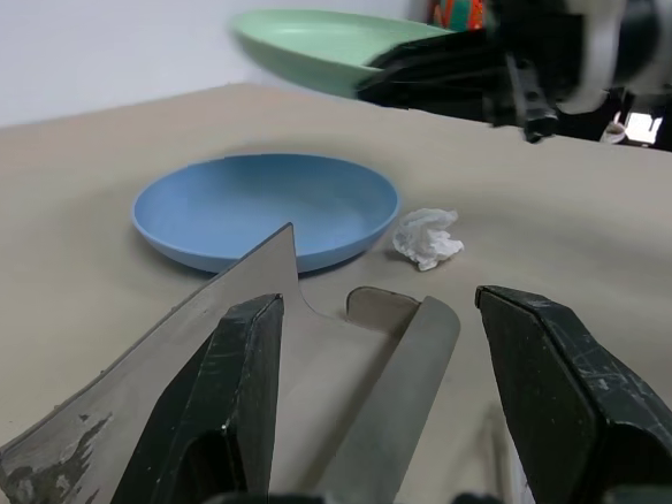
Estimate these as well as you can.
Between pixel [485, 313] and pixel [594, 413], what's the distance? In millimeters, please.
The distance is about 43 millimetres.
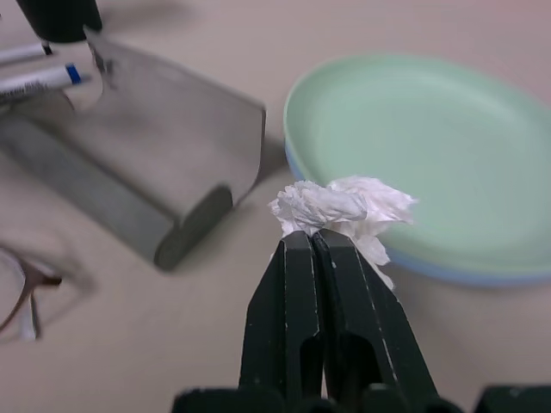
Between pixel [529, 145] and pixel [337, 62], what's the distance? In millimeters, please.
The distance is about 154 millimetres.
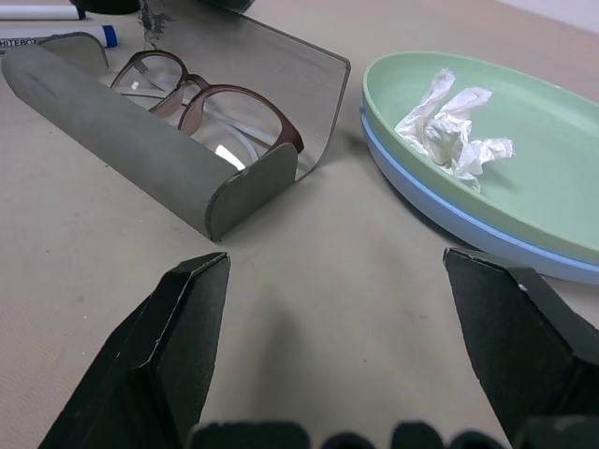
Between pixel [19, 392] and pixel [448, 147], what's the distance? In millimeters, please.
The distance is about 184 millimetres.
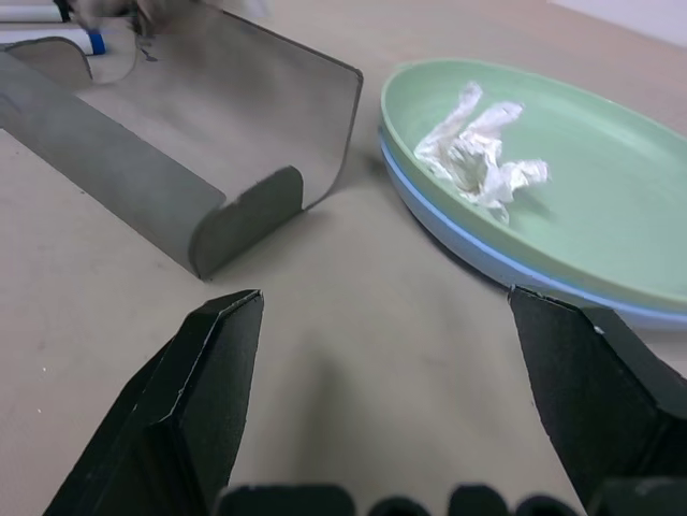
Between pixel [636, 238] and pixel [256, 82], what's the distance? In millimeters, please.
The distance is about 200 millimetres.
